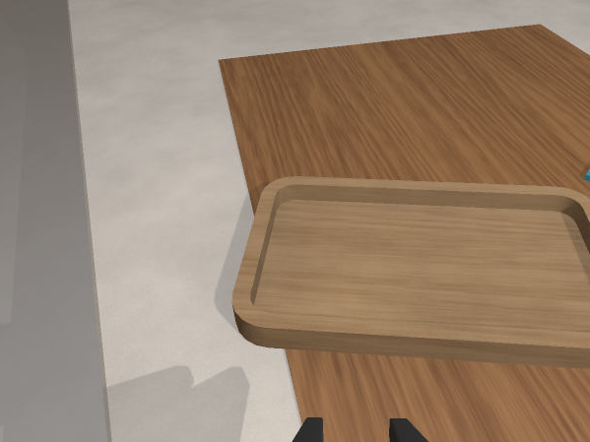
Input: Is the arm lined up on point [291, 225], give or take 0.01 meters?
A: No B: Yes
Output: A
Input: What's the approach-axis offset to the tray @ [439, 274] from the fingertips?
A: 0.122 meters B: 0.073 meters C: 0.044 meters
Output: A
Input: Across and up/down, how far is the tray from where the TCP is pointing?
A: 0.048 meters to the right / 0.001 meters up B: 0.048 meters to the left / 0.001 meters up
Output: A
Input: Relative to my gripper, is point [228, 398] on the left or the right?
A: right B: left
Output: B
Input: how much further forward from fingertips to point [291, 225]
A: 0.077 meters B: 0.039 meters C: 0.019 meters D: 0.153 meters
Output: D
